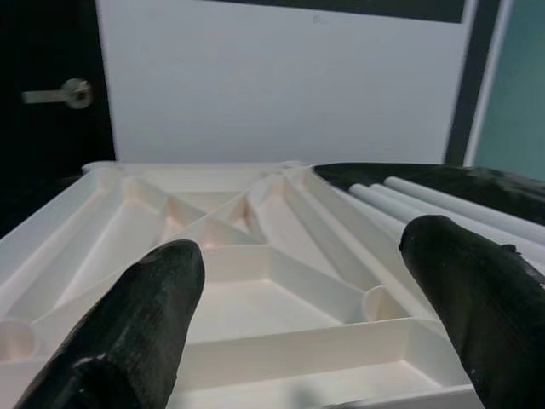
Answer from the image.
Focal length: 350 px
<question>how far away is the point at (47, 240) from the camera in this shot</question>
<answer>Roughly 31.6 centimeters.</answer>
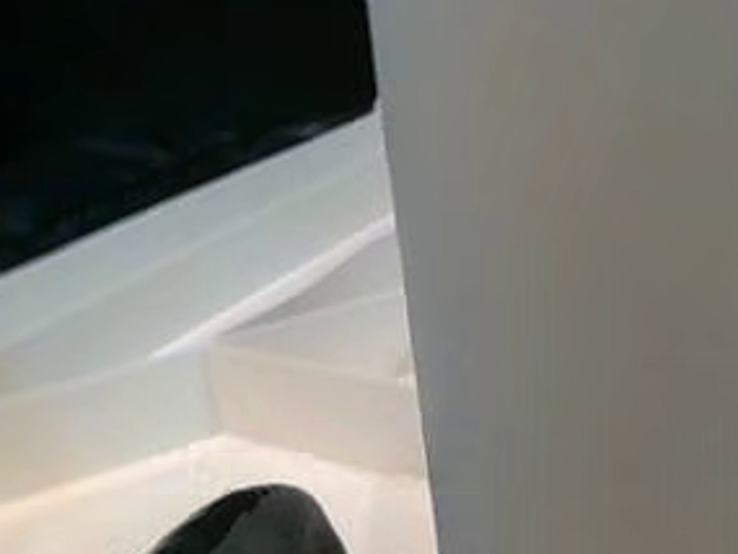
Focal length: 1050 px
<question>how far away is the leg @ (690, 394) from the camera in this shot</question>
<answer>Roughly 5.9 centimeters.</answer>
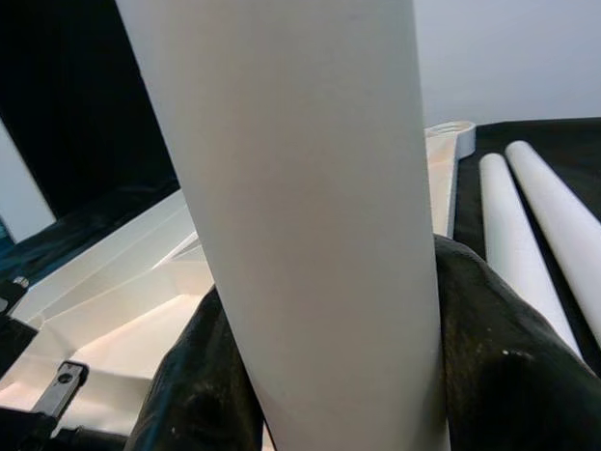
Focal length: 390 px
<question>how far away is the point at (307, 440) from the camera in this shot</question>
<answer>Roughly 6.5 centimeters.</answer>
